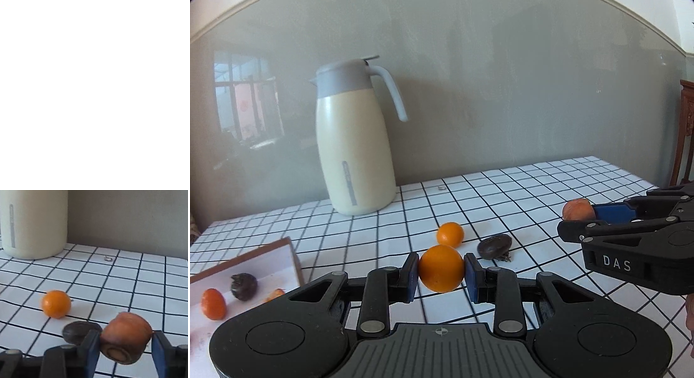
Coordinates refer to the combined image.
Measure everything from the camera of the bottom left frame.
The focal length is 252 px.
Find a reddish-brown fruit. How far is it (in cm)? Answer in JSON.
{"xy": [126, 338], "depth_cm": 13.5}
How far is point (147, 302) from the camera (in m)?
0.363
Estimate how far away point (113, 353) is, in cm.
13.6
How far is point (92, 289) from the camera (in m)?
0.380
